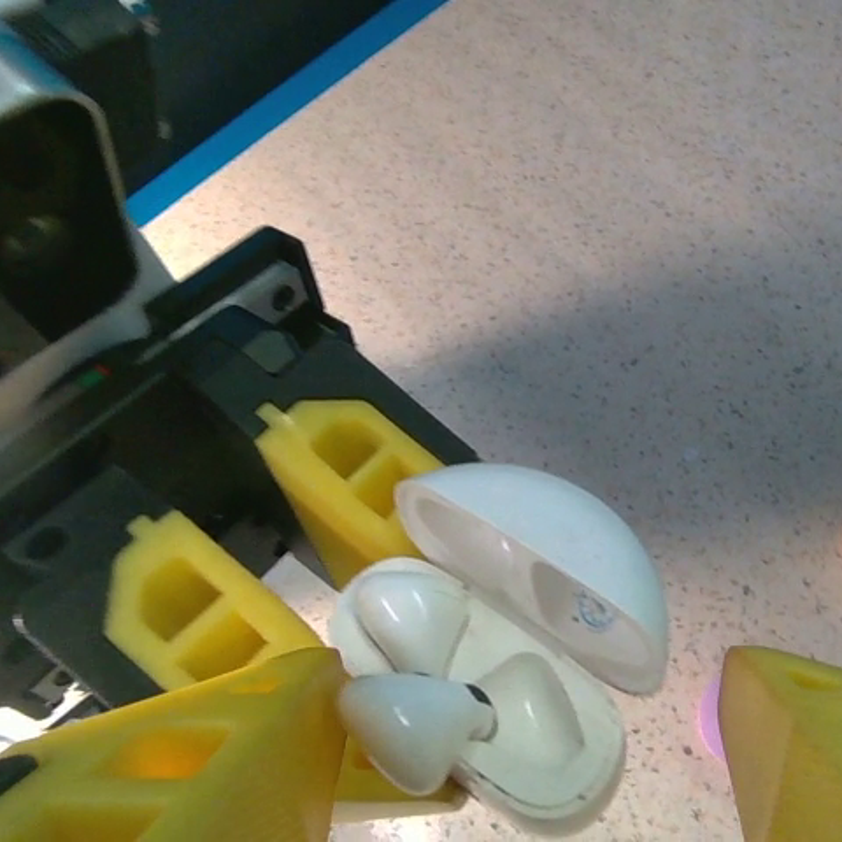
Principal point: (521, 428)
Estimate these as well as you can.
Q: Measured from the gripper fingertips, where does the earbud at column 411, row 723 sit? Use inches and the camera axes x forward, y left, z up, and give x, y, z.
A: (-0.4, 0.6, -0.1)
